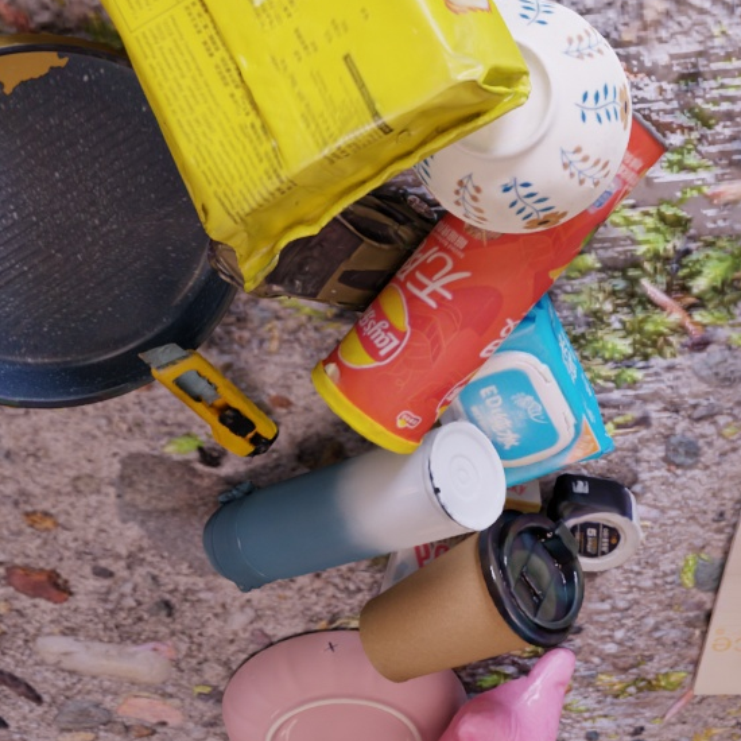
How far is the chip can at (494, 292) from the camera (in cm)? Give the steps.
Edges: (635, 117), (364, 438)
Physical span across the view ≈ 22.2 cm
Span in the image = √((635 - 364)² + (438 - 117)²) = 420 px
Focal length ≈ 1240 px
Depth = focal length × physical span / span in the image = 1240 × 22.2 / 420 = 65.5 cm
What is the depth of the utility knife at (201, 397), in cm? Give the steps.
Edges: (159, 346), (266, 452)
Physical span across the view ≈ 8.8 cm
Span in the image = √((266 - 159)² + (452 - 346)²) = 151 px
Depth = focal length × physical span / span in the image = 1240 × 8.8 / 151 = 72.3 cm
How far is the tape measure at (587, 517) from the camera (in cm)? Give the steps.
Edges: (591, 476), (591, 573)
Physical span across the view ≈ 6.6 cm
Span in the image = 573 - 476 = 97 px
Depth = focal length × physical span / span in the image = 1240 × 6.6 / 97 = 84.4 cm
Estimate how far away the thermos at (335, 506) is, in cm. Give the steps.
Edges: (209, 561), (501, 460)
Physical span across the view ≈ 19.0 cm
Span in the image = √((501 - 209)² + (561 - 460)²) = 309 px
Depth = focal length × physical span / span in the image = 1240 × 19.0 / 309 = 76.2 cm
